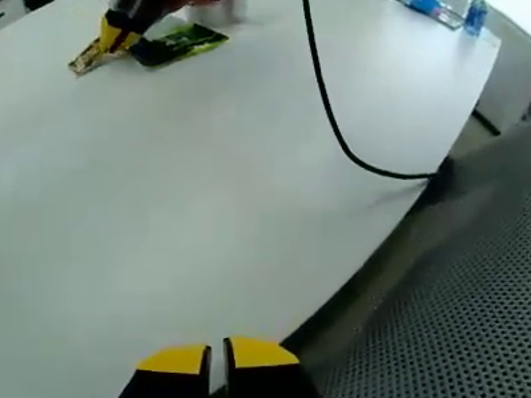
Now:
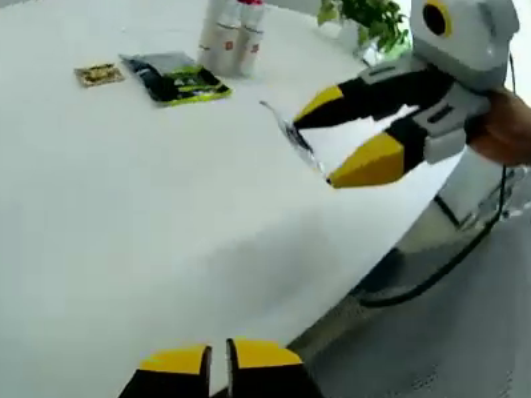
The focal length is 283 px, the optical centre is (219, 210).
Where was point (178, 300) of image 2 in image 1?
[199, 268]
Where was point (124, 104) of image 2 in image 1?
[121, 81]
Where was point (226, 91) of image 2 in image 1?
[223, 38]
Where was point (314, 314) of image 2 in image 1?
[362, 261]
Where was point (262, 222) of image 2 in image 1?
[286, 164]
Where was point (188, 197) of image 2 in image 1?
[198, 154]
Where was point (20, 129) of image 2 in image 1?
[22, 134]
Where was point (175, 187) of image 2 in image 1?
[182, 146]
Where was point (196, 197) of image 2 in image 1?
[206, 152]
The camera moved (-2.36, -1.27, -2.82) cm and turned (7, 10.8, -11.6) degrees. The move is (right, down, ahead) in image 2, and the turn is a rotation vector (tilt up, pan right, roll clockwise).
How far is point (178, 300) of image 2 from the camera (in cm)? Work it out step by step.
Same point in image 1: (199, 268)
Lens distortion: small
Without the rotation = (199, 268) rotated by (-7, -10.8, 11.6) degrees = (127, 297)
Disparity in x = 127 - 178 = -51 px
Pixels from centre = 127 - 219 = -92 px
Depth = (focal length * move right - pixels from centre * move ahead) / disparity = (283 * (-2.36) - (-92) * (-2.82)) / (-51) = (-667.88 - 259.44) / (-51) = -927.32 / (-51) = 18.2 cm
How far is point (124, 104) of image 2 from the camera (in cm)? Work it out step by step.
Same point in image 1: (121, 81)
Lens distortion: too large to triangulate
Depth: about 30.3 cm
